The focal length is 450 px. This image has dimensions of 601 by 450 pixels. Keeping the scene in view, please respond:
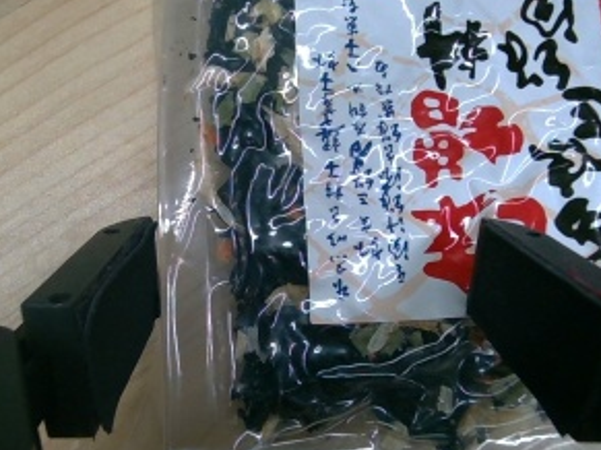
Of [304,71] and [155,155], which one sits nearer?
[304,71]

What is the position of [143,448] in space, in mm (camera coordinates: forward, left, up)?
(102, 37, -53)

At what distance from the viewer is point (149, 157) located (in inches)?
4.71

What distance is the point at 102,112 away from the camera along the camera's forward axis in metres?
0.121

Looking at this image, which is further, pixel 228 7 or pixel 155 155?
pixel 155 155

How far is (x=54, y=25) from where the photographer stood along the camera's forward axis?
0.413 ft

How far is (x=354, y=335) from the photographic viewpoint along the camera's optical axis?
89 millimetres

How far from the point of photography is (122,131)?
12.1 centimetres

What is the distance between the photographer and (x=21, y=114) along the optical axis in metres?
0.119

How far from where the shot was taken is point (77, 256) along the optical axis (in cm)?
7.4

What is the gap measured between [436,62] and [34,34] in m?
0.112

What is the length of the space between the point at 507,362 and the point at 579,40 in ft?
0.236

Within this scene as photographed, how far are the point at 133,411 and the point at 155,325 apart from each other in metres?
0.025

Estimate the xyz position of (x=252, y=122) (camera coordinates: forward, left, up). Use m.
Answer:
(0.095, 0.010, 0.022)

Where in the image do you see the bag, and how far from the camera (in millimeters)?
[412,164], 94 millimeters

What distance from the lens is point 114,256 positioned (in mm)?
74

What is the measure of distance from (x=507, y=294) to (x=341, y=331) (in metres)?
0.031
